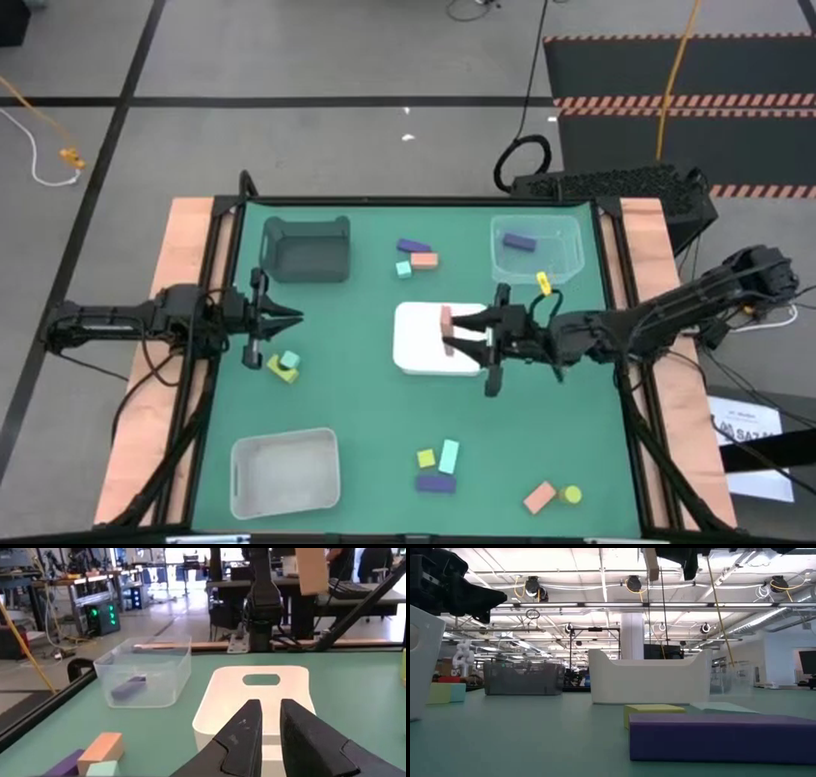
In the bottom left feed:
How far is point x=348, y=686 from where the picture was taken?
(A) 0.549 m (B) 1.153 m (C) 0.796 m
A
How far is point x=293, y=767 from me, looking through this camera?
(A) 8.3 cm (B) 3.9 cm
A
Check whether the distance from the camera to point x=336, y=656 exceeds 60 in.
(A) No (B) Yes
A
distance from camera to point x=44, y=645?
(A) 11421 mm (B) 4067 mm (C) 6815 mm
B
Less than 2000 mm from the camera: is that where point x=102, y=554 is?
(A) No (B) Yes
A
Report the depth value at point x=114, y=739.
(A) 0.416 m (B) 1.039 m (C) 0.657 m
A
